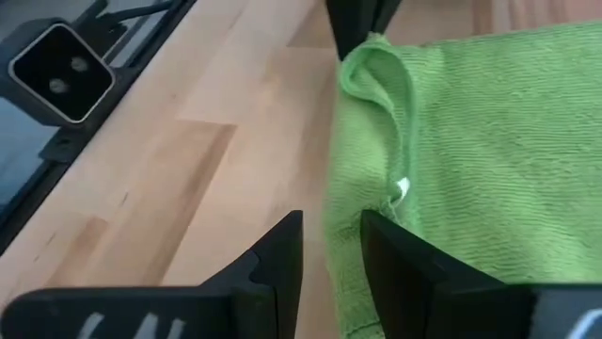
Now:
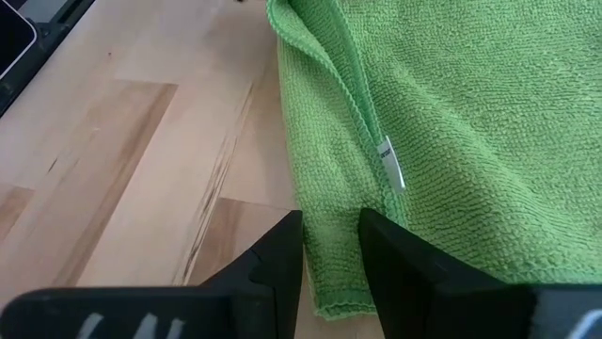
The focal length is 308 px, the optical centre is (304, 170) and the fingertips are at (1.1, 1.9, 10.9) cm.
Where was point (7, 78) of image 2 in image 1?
[89, 118]
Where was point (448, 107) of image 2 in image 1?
[496, 154]
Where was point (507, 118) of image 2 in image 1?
[558, 167]
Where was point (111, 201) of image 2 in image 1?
[176, 235]
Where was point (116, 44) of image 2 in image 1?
[181, 86]
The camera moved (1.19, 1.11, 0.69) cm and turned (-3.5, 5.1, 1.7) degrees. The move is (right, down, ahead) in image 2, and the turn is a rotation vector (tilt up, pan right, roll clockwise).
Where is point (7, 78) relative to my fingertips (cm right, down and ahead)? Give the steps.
Same point in image 1: (89, 118)
Lens distortion: small
Corrected for the turn = (89, 118) rotated by (3.5, -5.1, -1.7) degrees = (40, 101)
Disparity in x = 40 − 7 = 33 px
Pixels from centre = 40 − 304 = -264 px
Depth = (focal length × move right − pixels from centre × move ahead) / disparity = (308 × 1.19 − (-264) × 0.69) / 33 = (366.52 − (-182.16)) / 33 = 548.68 / 33 = 16.6 cm
Right of the camera ≈ -16.2 cm
Down from the camera ≈ -5.0 cm
From the fingertips = (right, down, depth) − fingertips = (-16.2, -5.0, 16.6) − (1.1, 1.9, 10.9) = (-17.3, -6.9, 5.7) cm
Between the fingers? no
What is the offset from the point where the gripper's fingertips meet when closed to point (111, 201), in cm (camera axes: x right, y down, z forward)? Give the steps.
Same point in image 1: (176, 235)
Lens distortion: small
Corrected for the turn = (176, 235) rotated by (3.5, -5.1, -1.7) degrees = (146, 222)
Disparity in x = 146 − 111 = 35 px
Pixels from centre = 146 − 304 = -158 px
Depth = (focal length × move right − pixels from centre × move ahead) / disparity = (308 × 1.19 − (-158) × 0.69) / 35 = (366.52 − (-109.02)) / 35 = 475.54 / 35 = 13.6 cm
Right of the camera = (x − centre x) × depth / focal length = (111 − 304) × 13.6 / 308 = -8.5 cm
Down from the camera = (y − centre y) × depth / focal length = (201 − 170) × 13.6 / 308 = 1.4 cm
From the fingertips = (right, down, depth) − fingertips = (-8.5, 1.4, 13.6) − (1.1, 1.9, 10.9) = (-9.6, -0.5, 2.7) cm
Between the fingers? no
